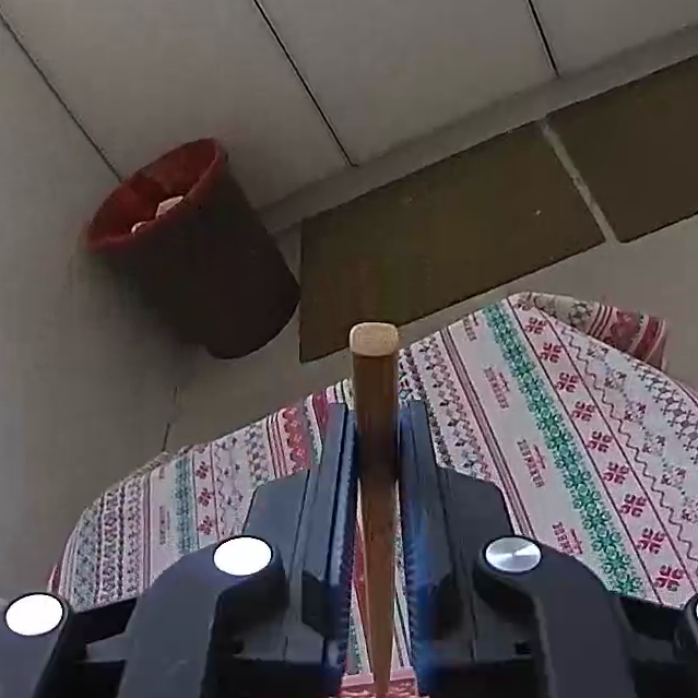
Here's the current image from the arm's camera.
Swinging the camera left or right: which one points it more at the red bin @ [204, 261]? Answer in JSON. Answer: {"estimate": "left"}
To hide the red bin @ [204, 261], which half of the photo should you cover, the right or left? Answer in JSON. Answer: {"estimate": "left"}
